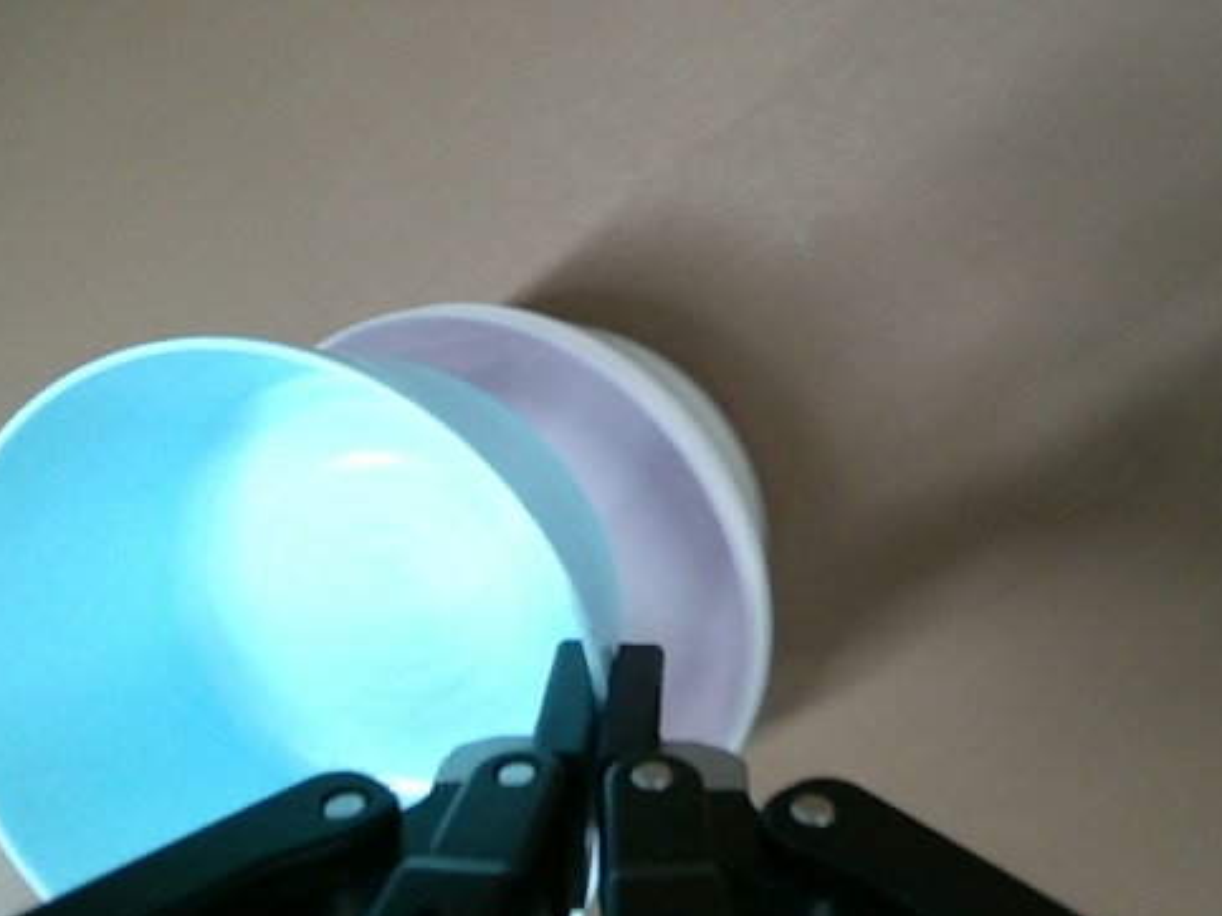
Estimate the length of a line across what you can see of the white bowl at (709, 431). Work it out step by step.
Actual size ≈ 10.7 cm
Opposite edges: (454, 303), (770, 656)
Size in pixels = √((770 − 454)² + (656 − 303)²) = 474 px
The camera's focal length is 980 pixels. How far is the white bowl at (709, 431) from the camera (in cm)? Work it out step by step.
Distance from the camera = focal length × actual size ÷ size in pixels = 980 × 10.7 ÷ 474 = 22.1 cm
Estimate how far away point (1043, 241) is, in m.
0.195
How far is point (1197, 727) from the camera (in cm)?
19.6
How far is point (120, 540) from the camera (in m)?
0.180
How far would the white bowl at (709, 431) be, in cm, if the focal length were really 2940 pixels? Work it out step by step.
Distance from the camera = focal length × actual size ÷ size in pixels = 2940 × 10.7 ÷ 474 = 66.4 cm
